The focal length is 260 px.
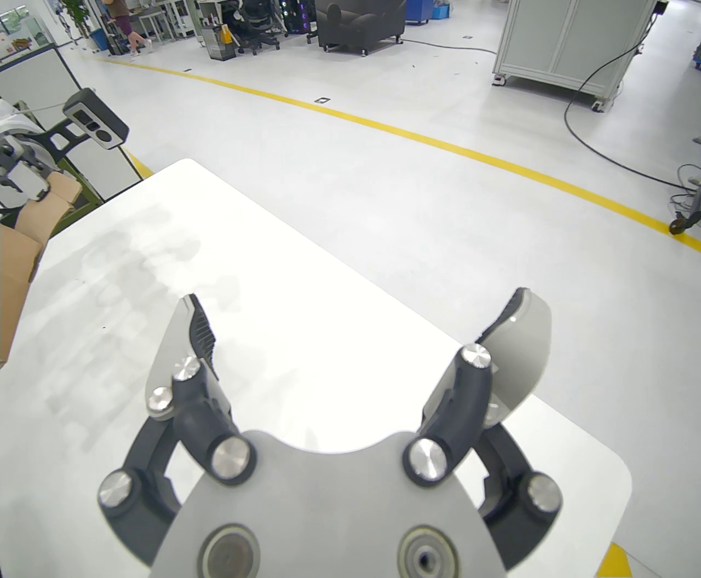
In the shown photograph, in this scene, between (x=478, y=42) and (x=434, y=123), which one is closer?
(x=434, y=123)

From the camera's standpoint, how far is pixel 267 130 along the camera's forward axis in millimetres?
2026

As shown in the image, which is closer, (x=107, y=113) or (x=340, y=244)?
(x=107, y=113)

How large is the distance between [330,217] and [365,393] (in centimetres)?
116.4

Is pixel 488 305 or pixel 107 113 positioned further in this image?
pixel 488 305

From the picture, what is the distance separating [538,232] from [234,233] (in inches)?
53.34

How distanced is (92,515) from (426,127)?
2295 millimetres

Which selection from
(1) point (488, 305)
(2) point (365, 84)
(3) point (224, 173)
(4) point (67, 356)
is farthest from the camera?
(2) point (365, 84)

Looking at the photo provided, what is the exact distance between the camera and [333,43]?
3.009 meters

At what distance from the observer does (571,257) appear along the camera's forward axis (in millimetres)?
1103

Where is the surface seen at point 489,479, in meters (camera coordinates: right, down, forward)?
(0.045, 0.063, 0.074)

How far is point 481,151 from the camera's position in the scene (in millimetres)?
1649

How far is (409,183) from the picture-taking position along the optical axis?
1506mm

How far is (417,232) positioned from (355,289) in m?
0.970

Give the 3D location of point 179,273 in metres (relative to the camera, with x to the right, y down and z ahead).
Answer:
(-0.284, 0.000, 0.447)

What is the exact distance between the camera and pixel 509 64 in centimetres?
209.5

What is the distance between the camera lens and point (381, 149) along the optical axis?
1.740 m

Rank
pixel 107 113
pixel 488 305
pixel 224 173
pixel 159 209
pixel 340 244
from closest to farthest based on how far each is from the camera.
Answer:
pixel 107 113 < pixel 159 209 < pixel 488 305 < pixel 340 244 < pixel 224 173

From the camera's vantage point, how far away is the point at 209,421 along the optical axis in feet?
0.216

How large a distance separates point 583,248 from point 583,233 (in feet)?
0.335

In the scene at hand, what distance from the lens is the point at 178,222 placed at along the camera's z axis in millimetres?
522

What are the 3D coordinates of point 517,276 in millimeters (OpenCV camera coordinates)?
(739, 14, 1071)

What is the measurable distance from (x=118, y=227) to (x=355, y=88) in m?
2.556
